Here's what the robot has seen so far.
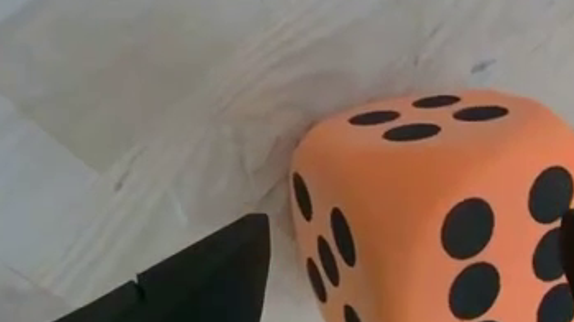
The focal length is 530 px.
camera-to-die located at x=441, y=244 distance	13 cm.
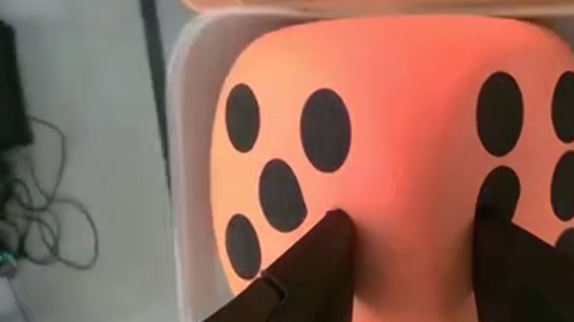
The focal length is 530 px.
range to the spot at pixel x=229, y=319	7 cm.
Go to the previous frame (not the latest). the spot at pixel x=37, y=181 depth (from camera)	17 cm.
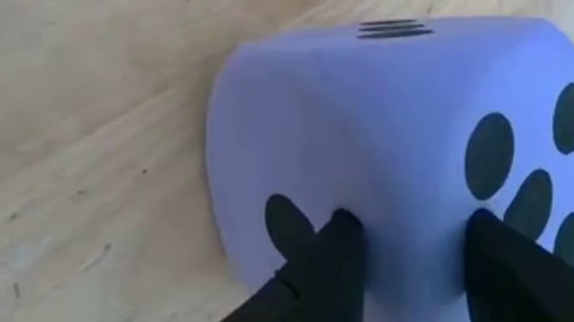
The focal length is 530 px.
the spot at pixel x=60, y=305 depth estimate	13 cm.
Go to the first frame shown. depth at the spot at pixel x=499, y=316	14 cm.
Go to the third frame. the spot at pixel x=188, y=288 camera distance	15 cm.
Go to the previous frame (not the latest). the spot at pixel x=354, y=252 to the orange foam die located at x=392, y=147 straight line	2 cm.
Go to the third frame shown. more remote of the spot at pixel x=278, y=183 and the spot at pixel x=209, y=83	The spot at pixel x=209, y=83.
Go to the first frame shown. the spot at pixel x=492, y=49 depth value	21 cm.
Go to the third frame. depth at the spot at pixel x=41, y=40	12 cm.
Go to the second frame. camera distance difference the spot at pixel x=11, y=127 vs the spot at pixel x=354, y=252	196 cm.
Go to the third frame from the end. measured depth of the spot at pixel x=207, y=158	19 cm.
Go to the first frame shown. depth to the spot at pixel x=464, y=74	21 cm.
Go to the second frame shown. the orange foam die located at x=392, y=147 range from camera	9 cm.
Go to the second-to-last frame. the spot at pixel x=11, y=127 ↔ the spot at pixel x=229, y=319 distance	223 cm.
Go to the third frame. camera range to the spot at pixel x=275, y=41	13 cm.
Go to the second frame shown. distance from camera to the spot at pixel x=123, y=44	169 cm.
